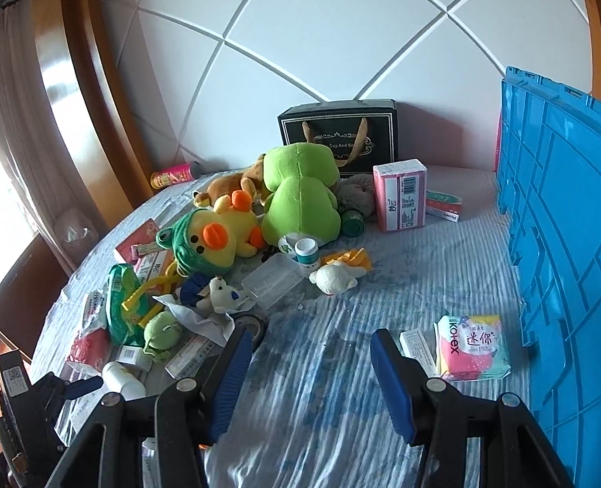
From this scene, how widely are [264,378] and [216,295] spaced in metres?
0.139

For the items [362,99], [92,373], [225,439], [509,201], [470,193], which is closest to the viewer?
[225,439]

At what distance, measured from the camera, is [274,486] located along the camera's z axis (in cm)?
19.6

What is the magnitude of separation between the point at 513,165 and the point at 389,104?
14.18 inches

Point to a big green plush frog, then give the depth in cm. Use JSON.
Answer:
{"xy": [300, 196], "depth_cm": 42.4}

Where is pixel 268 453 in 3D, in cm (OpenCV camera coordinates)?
(-3.8, 22.9, 22.8)

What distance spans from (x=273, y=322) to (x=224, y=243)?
15.6cm

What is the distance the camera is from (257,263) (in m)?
0.476

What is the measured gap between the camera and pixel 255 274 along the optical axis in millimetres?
411

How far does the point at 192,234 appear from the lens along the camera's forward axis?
413 mm

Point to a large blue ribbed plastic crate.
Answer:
(580, 275)

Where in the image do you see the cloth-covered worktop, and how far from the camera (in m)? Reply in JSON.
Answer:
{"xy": [331, 406], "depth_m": 0.263}

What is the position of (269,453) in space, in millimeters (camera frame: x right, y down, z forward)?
(-36, 228, 228)

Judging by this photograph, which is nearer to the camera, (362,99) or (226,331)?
(226,331)

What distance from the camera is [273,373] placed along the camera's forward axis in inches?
12.17

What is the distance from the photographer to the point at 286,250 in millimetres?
433

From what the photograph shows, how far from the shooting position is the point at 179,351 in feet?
1.164

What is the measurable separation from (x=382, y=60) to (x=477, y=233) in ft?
1.552

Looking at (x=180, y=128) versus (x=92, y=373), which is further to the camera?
(x=180, y=128)

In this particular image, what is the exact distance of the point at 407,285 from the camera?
1.227 ft
